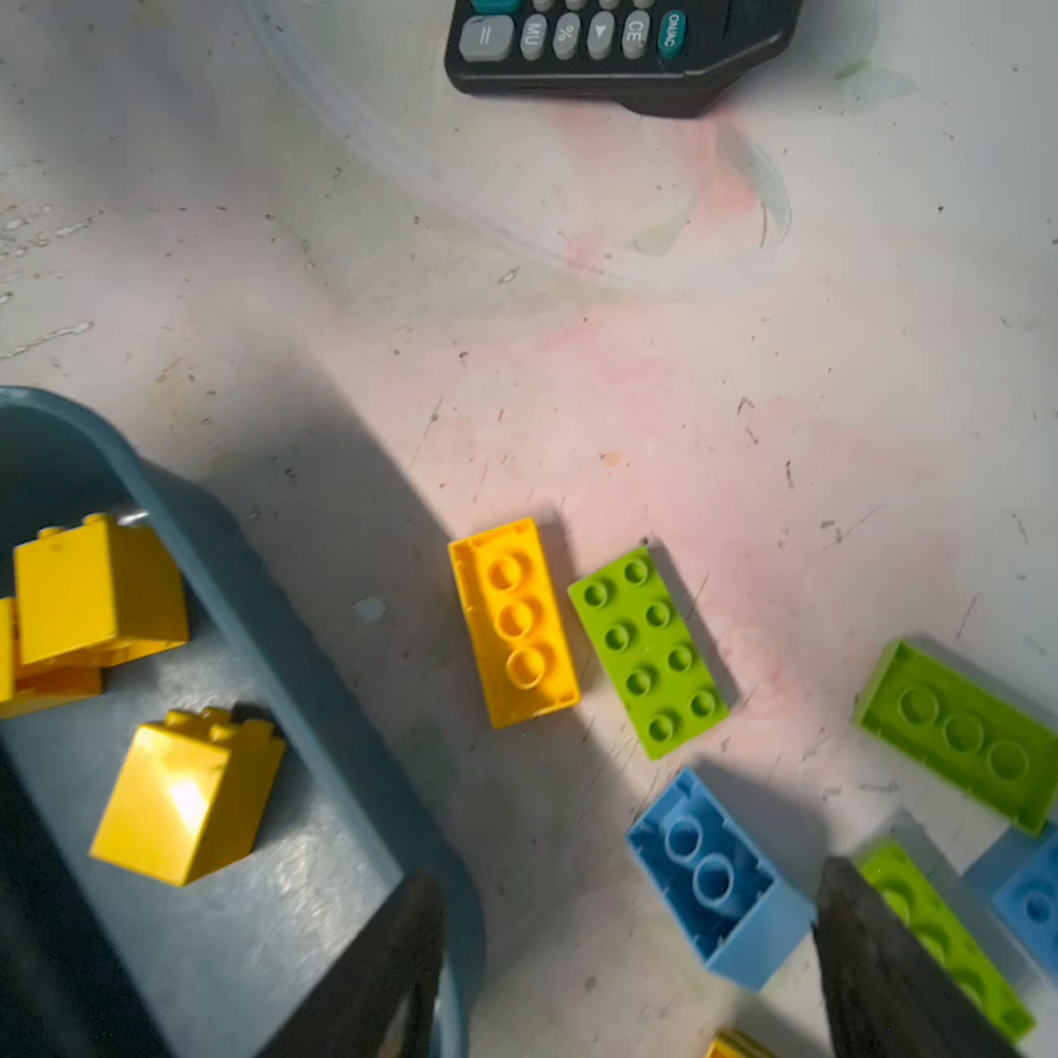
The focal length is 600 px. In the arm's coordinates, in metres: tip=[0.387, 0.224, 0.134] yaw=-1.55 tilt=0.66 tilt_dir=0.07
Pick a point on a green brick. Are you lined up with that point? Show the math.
Green brick: pixel (916, 892)
Spot straight below the gripper: (625, 772)
Offset right in the image ≈ 0.093 m
Offset up in the image ≈ -0.033 m
Image right, in the arm's axes = (cos(yaw), sin(yaw)) = (cos(-1.55), sin(-1.55)) = (0.021, -1.000)
Image up, in the arm's axes = (-sin(yaw), cos(yaw)) = (1.000, 0.021)
Move = offset right * image right + offset up * image up = 0.093 * (0.021, -1.000) + (-0.033) * (1.000, 0.021) = (-0.031, -0.094) m
Goal = tip + move = (0.387, 0.224) + (-0.031, -0.094) = (0.356, 0.130) m
Length of the move = sqrt((-0.031)^2 + (-0.094)^2) = 0.099 m
Lined up (within 0.02 m)? 0.099 >= 0.02, so no
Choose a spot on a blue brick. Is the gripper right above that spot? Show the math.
Blue brick: pixel (713, 879)
Spot straight below the gripper: (625, 772)
Offset right in the image ≈ 0.027 m
Offset up in the image ≈ -0.027 m
Image right, in the arm's axes = (cos(yaw), sin(yaw)) = (cos(-1.55), sin(-1.55)) = (0.021, -1.000)
Image up, in the arm's axes = (-sin(yaw), cos(yaw)) = (1.000, 0.021)
Move = offset right * image right + offset up * image up = 0.027 * (0.021, -1.000) + (-0.027) * (1.000, 0.021) = (-0.026, -0.028) m
Goal = tip + move = (0.387, 0.224) + (-0.026, -0.028) = (0.361, 0.196) m
Length of the move = sqrt((-0.026)^2 + (-0.028)^2) = 0.038 m
Lined up (within 0.02 m)? 0.038 >= 0.02, so no
